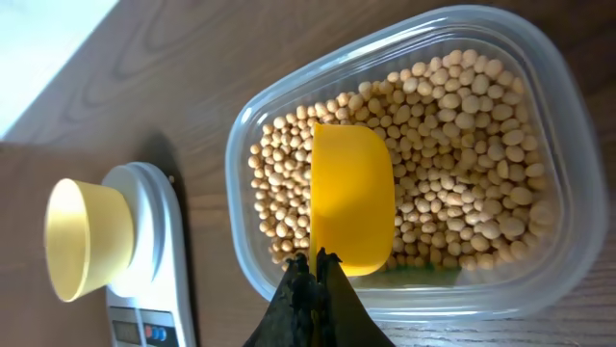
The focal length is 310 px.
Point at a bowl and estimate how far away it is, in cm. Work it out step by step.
Location: (87, 239)
Edges: (89, 183), (89, 292)
Apparent span = 292 − 183 = 109 px
Physical span ≈ 10.1 cm
Depth = focal length × physical span / apparent span = 310 × 10.1 / 109 = 28.7 cm
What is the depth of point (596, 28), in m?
0.147
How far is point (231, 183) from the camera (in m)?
0.182
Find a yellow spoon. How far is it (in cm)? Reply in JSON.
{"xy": [351, 198], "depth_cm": 11.3}
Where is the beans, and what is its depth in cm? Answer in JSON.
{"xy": [462, 145], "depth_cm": 13.5}
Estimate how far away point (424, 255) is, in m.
0.149
